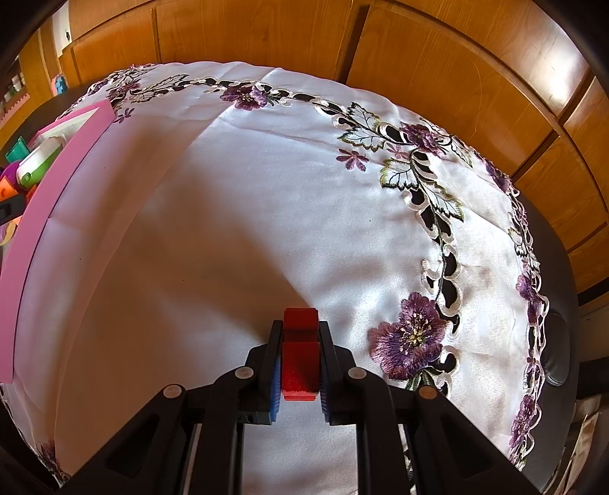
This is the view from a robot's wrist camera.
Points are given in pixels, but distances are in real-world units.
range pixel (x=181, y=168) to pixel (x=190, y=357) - 5.4 inches
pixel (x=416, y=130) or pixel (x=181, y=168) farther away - pixel (x=416, y=130)
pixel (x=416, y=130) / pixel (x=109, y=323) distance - 14.0 inches
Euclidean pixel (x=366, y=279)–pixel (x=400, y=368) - 2.4 inches
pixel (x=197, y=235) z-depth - 5.4 inches
